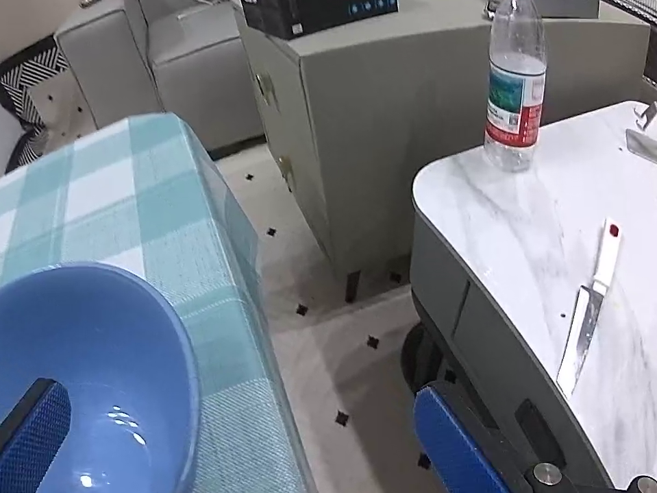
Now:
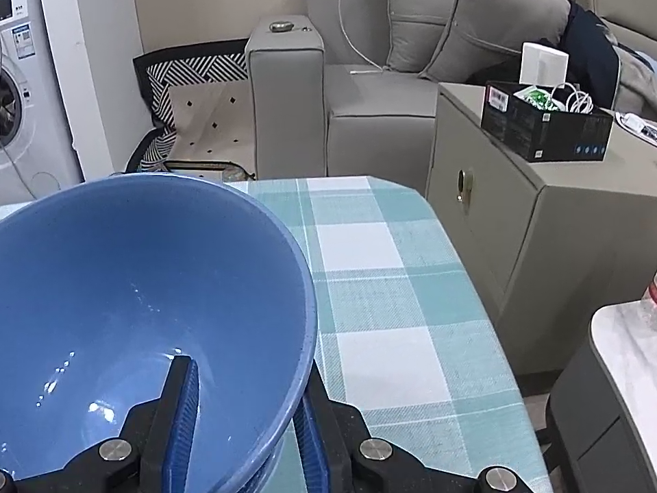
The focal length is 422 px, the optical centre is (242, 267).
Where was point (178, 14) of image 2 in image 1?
[14, 19]
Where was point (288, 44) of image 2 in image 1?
[91, 15]
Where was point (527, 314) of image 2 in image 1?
[357, 195]
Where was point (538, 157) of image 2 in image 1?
[299, 32]
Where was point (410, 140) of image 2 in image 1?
[238, 63]
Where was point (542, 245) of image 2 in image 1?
[331, 119]
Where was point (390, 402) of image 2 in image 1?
hidden
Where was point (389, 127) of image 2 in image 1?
[211, 57]
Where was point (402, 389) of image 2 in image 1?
hidden
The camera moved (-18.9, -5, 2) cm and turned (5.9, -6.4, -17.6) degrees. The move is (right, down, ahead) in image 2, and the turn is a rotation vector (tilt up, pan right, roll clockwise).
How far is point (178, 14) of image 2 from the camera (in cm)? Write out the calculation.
Match in image 1: (14, 19)
Lens distortion: too large to triangulate
Depth ≈ 149.2 cm
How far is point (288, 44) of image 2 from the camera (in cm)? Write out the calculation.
Match in image 1: (91, 15)
Lens distortion: too large to triangulate
Depth ≈ 90.3 cm
